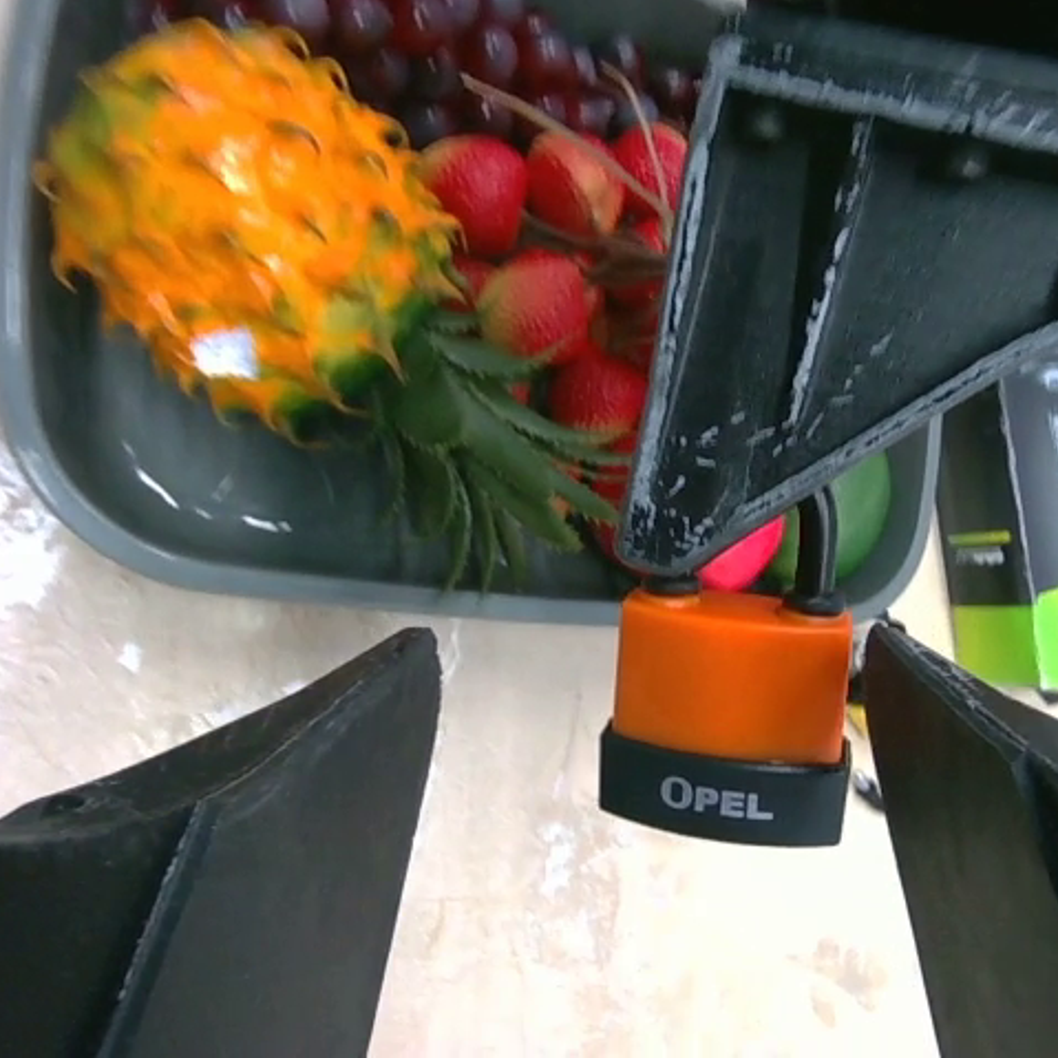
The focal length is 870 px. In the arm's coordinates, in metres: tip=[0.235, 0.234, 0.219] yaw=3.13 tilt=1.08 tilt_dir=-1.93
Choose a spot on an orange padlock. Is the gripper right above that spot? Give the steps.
Orange padlock: at (729, 716)
Where the gripper would land: (649, 645)
Error right in the picture ≈ 0.009 m
Error up in the picture ≈ -0.012 m
Picture right, in the arm's axes = (cos(yaw), sin(yaw)) = (cos(3.13), sin(3.13)) = (-1.000, 0.012)
Picture up, in the arm's axes = (-sin(yaw), cos(yaw)) = (-0.012, -1.000)
Move = error right × picture right + error up × picture up = 0.009 × (-1.000, 0.012) + (-0.012) × (-0.012, -1.000) = (-0.009, 0.012) m
New position = tip + move = (0.235, 0.234) + (-0.009, 0.012) = (0.226, 0.246) m
Distance to move = √((-0.009)² + 0.012²) = 0.015 m
Lined up (within 0.02 m)? 0.015 < 0.02, so yes
